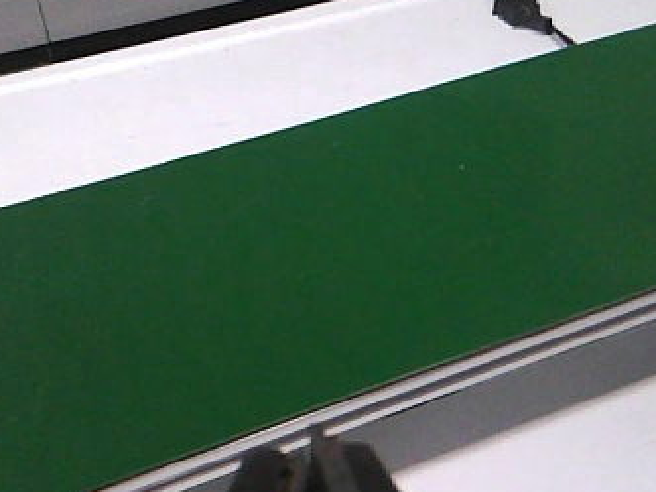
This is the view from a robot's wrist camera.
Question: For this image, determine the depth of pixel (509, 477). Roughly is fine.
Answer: About 41 cm

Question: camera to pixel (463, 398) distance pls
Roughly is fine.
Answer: About 39 cm

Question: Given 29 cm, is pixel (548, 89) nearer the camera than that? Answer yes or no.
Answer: No

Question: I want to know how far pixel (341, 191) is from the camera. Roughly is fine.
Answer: About 43 cm

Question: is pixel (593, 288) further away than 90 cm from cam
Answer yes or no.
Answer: No

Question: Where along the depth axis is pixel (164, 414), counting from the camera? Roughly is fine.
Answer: About 35 cm

